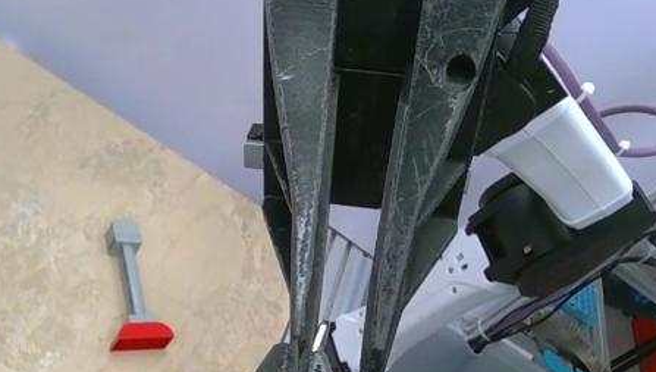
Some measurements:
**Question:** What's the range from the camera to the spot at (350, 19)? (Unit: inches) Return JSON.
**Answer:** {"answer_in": 7.4}

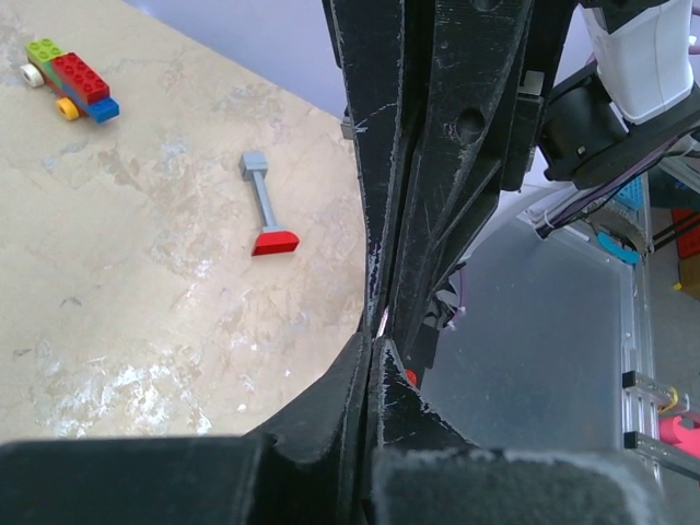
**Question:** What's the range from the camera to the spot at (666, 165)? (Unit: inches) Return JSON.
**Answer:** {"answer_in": 47.6}

